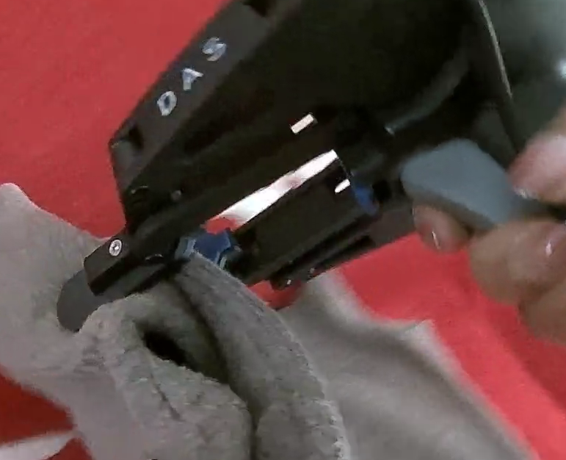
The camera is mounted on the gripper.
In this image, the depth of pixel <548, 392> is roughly 35.8 centimeters.
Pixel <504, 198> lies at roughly 9.6 centimeters from the camera.
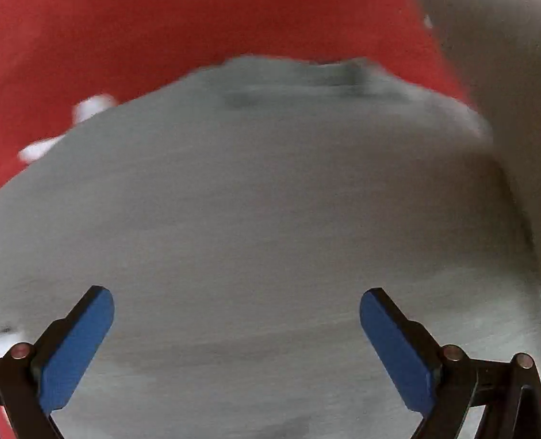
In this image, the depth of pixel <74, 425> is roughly 12.9 centimeters.
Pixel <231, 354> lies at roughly 15.7 centimeters from the camera.
